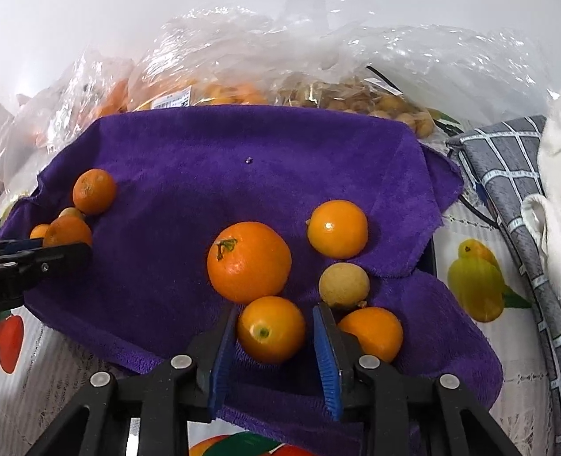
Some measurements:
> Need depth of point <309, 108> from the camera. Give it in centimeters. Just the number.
20.7
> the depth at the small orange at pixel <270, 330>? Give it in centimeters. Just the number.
10.0
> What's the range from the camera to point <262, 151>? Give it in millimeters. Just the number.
222
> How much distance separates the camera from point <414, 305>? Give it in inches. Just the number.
4.5
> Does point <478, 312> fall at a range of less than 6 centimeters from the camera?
no
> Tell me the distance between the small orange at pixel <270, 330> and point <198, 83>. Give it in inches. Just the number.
10.6
